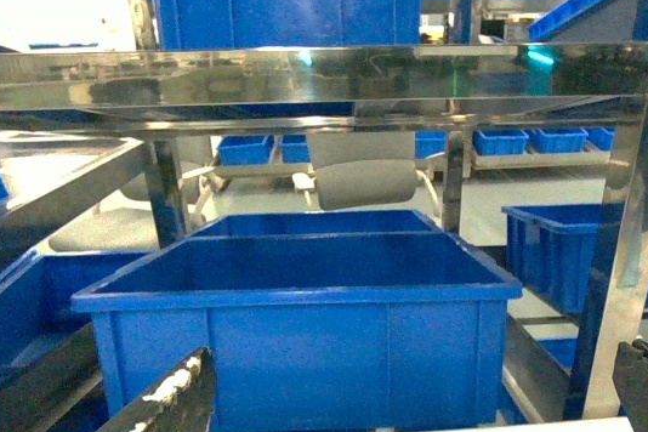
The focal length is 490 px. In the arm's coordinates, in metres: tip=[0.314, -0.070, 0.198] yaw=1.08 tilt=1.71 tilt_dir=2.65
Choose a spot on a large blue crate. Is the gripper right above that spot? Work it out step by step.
Large blue crate: at (378, 329)
Spot straight below the gripper: below the image
Offset right in the image ≈ -0.006 m
Offset up in the image ≈ 0.361 m
Image right, in the arm's axes = (cos(yaw), sin(yaw)) = (cos(1.08), sin(1.08)) = (0.471, 0.882)
Image up, in the arm's axes = (-sin(yaw), cos(yaw)) = (-0.882, 0.471)
Move = offset right · image right + offset up · image up = -0.006 · (0.471, 0.882) + 0.361 · (-0.882, 0.471) = (-0.321, 0.165) m
Target = tip + move = (0.314, -0.070) + (-0.321, 0.165) = (-0.007, 0.095) m
Length of the move = √((-0.321)² + 0.165²) = 0.361 m
Lined up (within 0.02 m)? 0.361 ≥ 0.02, so no
